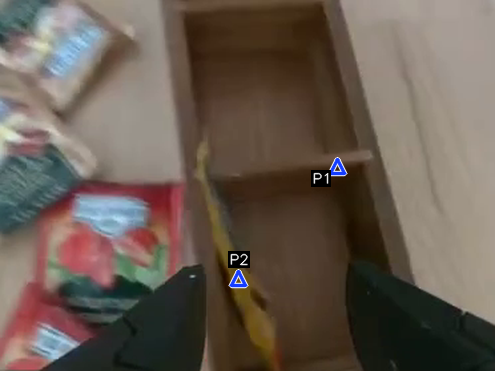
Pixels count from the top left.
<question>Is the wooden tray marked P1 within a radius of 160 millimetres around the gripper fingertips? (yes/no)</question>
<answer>Yes.</answer>
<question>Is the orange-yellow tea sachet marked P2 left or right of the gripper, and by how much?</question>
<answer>Left by 8 millimetres.</answer>
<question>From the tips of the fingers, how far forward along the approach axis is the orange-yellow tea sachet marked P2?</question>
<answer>37 millimetres.</answer>
